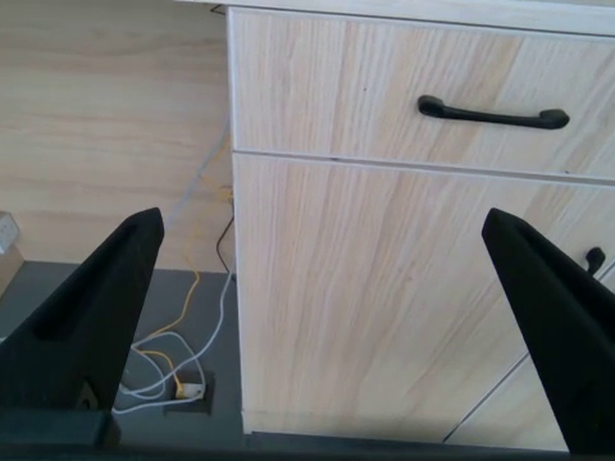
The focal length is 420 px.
closest to lens, the spot at pixel 447,416 or the spot at pixel 210,121 = The spot at pixel 447,416.
farther of the spot at pixel 141,76 and the spot at pixel 335,65 = The spot at pixel 141,76.
closer: the spot at pixel 391,318 or the spot at pixel 17,114 = The spot at pixel 391,318.
the spot at pixel 18,69 range from camera = 36.2 inches.
